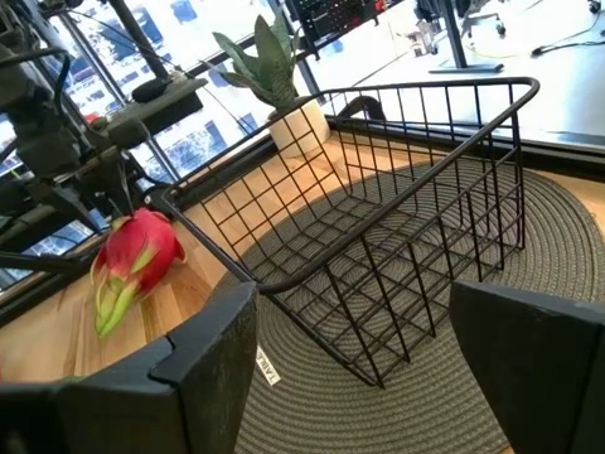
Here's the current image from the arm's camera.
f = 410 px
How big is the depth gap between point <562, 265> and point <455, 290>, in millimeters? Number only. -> 185
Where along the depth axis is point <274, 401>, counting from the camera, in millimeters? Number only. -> 307
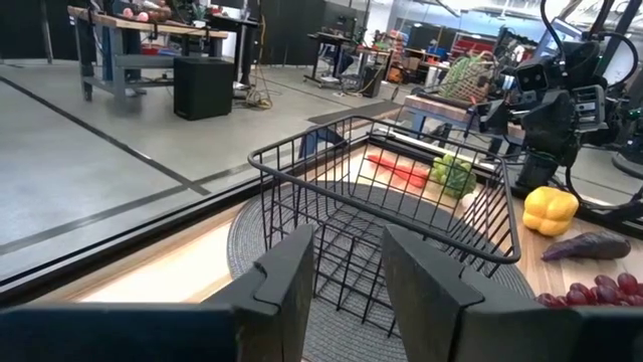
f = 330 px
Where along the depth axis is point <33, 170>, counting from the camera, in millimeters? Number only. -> 2059
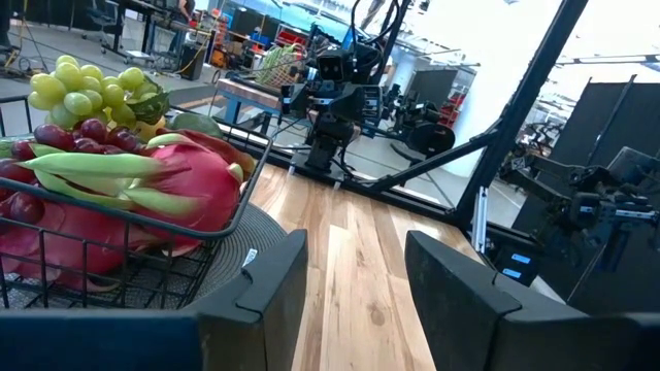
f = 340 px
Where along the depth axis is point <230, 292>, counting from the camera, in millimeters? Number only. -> 65
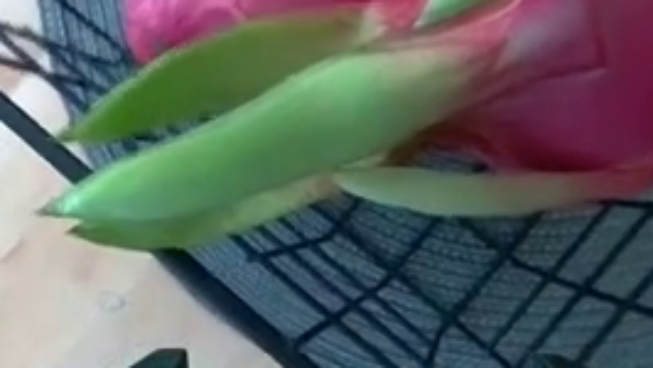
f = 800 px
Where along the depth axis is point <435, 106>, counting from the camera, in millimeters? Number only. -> 149
